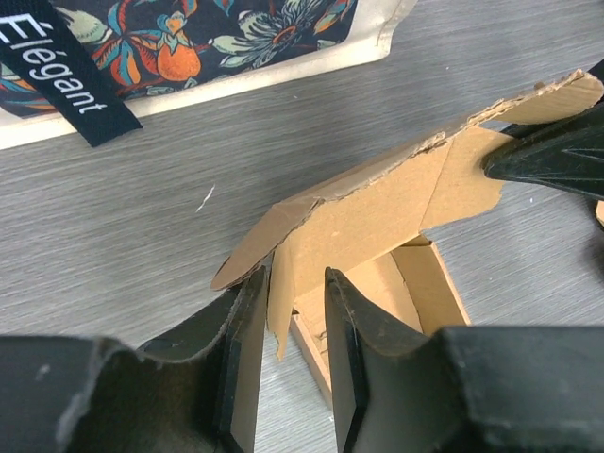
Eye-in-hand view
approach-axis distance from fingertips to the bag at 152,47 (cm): 13
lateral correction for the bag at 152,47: left
